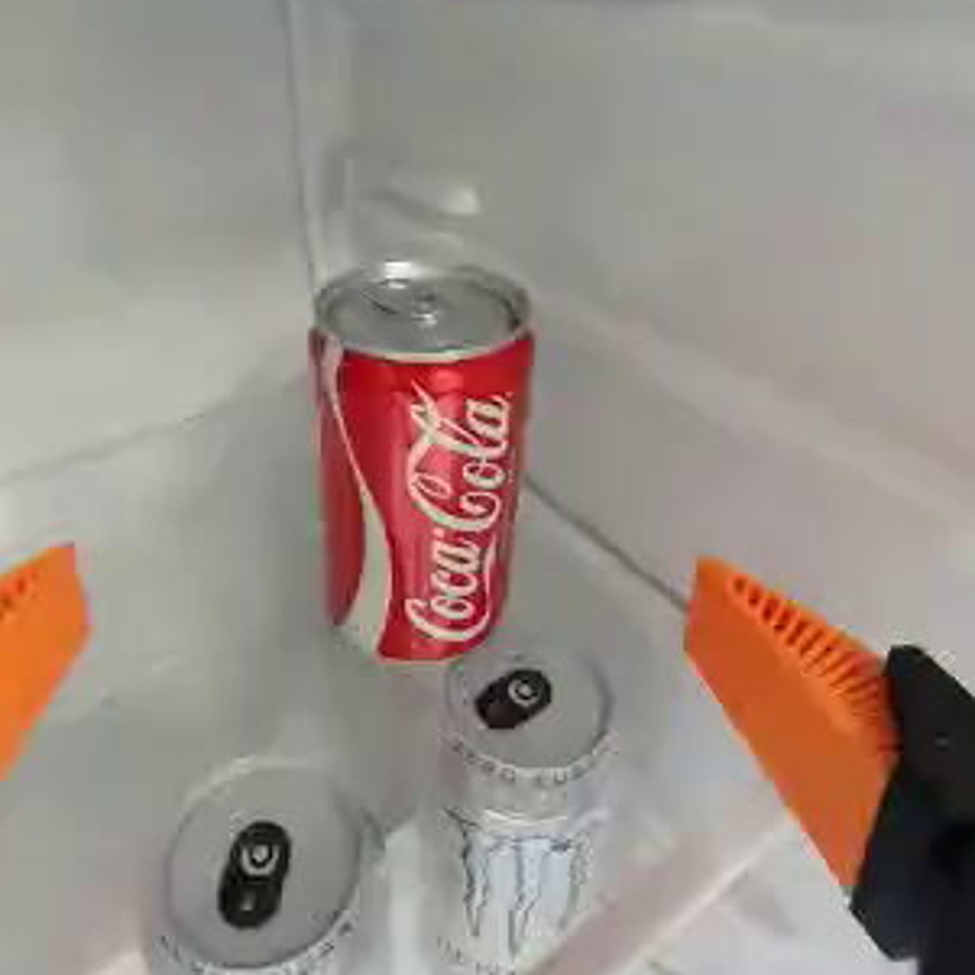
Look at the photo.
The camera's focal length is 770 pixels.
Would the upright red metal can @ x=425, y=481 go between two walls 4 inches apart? Yes.
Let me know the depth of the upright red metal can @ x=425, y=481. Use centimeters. 18.8 centimeters.
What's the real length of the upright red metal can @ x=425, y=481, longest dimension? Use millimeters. 111 millimeters.
